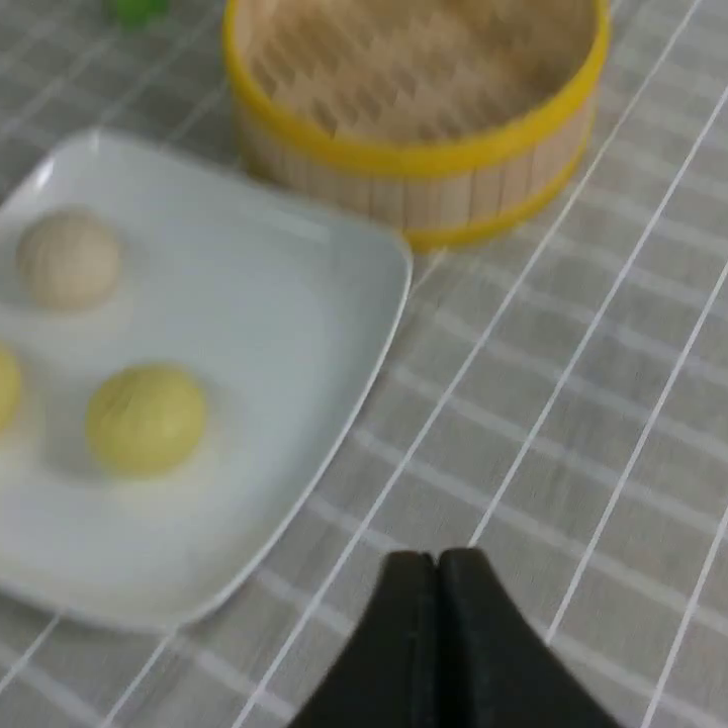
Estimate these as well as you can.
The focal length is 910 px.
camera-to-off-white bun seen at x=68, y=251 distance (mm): 475
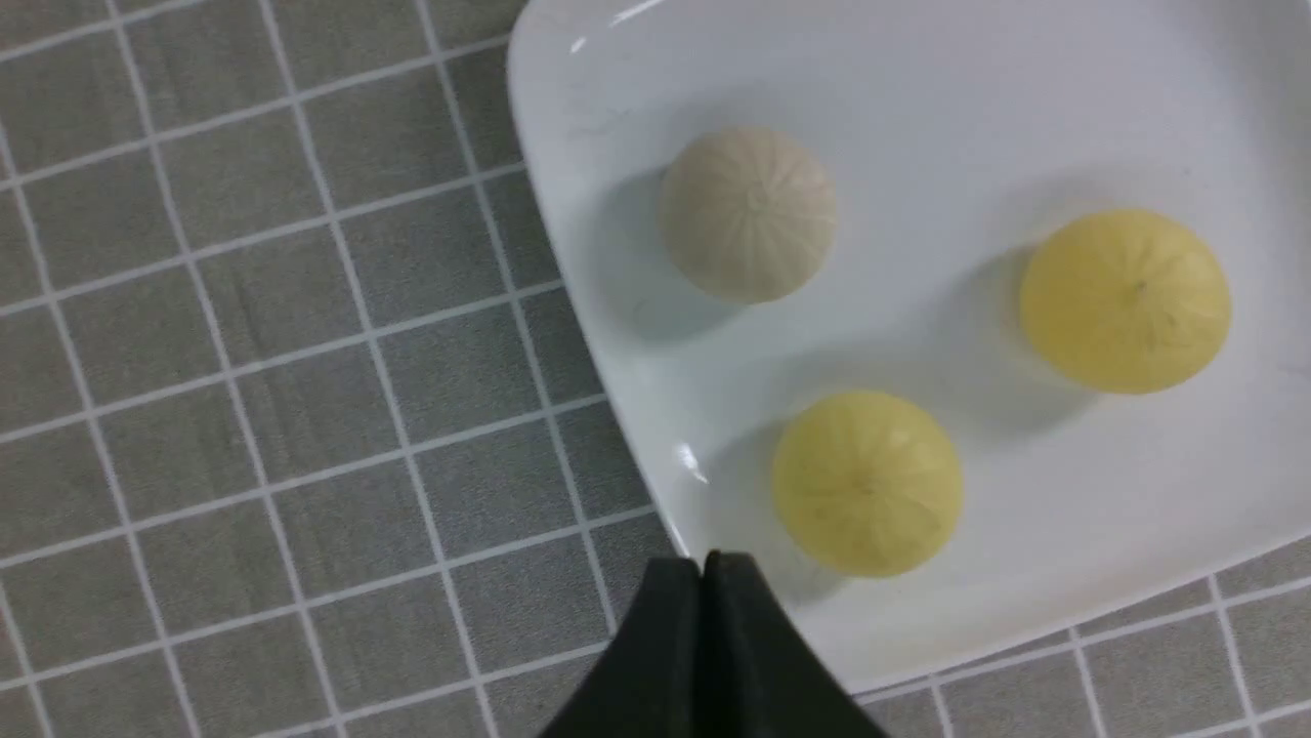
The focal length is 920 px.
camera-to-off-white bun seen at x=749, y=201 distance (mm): 261
